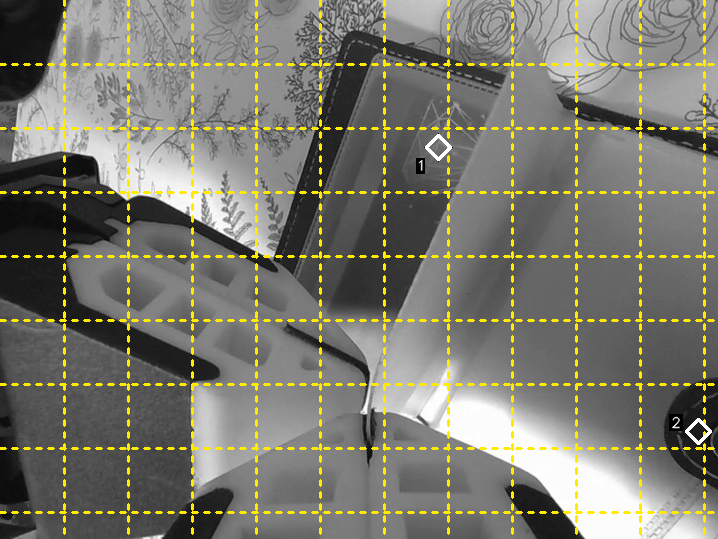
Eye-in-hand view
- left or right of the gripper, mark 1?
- right
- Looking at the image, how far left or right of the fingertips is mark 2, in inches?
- From here, 2.9 inches to the right.
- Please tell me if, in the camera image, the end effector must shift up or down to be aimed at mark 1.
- Up.
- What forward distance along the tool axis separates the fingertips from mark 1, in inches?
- Roughly 2.9 inches.
